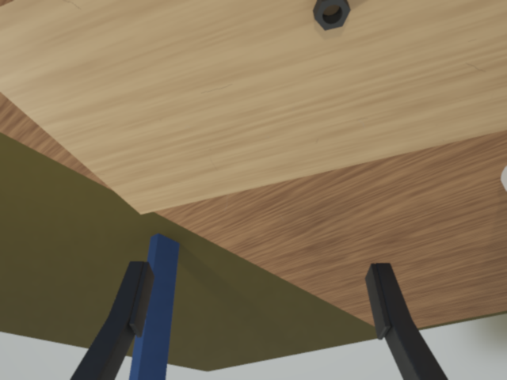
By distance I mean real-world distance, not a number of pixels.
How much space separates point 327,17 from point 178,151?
0.17 metres

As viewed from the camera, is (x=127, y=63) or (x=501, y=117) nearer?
(x=127, y=63)

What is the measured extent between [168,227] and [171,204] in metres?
1.91

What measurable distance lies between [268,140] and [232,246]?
0.679 feet

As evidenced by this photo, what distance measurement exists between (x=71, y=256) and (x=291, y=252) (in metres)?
2.42

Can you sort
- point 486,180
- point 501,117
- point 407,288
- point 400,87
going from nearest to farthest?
1. point 400,87
2. point 501,117
3. point 486,180
4. point 407,288

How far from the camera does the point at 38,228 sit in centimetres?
222.9

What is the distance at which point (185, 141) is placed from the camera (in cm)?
33.3

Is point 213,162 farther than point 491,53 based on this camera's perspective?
Yes

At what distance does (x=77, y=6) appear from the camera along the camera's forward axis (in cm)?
23.3

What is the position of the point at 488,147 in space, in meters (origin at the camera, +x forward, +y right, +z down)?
(0.349, 0.219, -0.040)

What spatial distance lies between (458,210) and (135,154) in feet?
1.20

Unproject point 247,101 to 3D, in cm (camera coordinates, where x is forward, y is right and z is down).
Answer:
(29.8, -0.5, -7.0)

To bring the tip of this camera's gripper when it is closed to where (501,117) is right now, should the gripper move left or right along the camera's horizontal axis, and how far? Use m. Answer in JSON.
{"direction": "right", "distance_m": 0.209}

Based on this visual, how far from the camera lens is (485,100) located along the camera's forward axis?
0.993ft

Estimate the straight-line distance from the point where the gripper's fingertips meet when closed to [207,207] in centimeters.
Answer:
30.4

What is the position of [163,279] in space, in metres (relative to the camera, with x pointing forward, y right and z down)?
(2.195, -0.527, 0.527)

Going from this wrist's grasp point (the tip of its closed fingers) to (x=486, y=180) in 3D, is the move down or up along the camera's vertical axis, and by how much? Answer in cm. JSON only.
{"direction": "up", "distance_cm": 3.6}

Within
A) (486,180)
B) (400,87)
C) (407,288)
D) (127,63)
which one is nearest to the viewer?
(127,63)

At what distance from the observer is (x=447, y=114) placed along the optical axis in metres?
0.31

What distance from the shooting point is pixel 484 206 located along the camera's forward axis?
1.424 ft

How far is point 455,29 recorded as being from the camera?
0.25 metres

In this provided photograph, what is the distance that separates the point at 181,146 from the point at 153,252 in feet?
6.64

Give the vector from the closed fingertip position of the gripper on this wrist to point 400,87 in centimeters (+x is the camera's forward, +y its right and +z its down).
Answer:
(16.8, 11.2, -10.6)

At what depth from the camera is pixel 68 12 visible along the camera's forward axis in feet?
0.77

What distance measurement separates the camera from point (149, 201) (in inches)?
16.04
